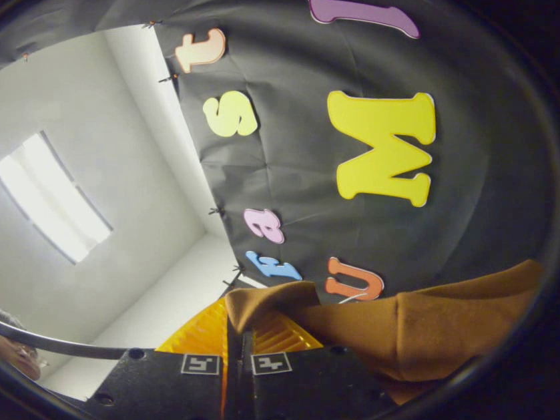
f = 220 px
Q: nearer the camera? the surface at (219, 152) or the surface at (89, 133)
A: the surface at (219, 152)
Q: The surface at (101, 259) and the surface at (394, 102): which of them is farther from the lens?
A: the surface at (101, 259)
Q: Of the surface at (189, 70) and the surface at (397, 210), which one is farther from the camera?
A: the surface at (189, 70)
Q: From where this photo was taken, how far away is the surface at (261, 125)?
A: approximately 0.683 metres
